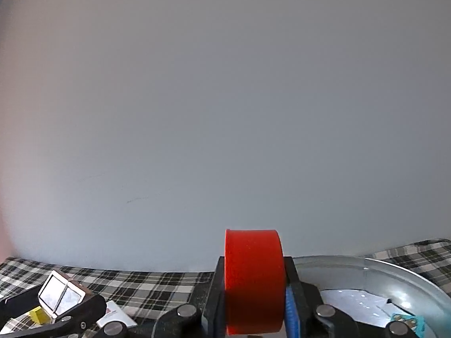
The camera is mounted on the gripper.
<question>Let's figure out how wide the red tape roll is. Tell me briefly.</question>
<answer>The red tape roll measures 2.4 cm across.</answer>
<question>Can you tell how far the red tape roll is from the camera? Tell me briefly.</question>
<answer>Looking through the camera, the red tape roll is about 9.6 cm away.</answer>
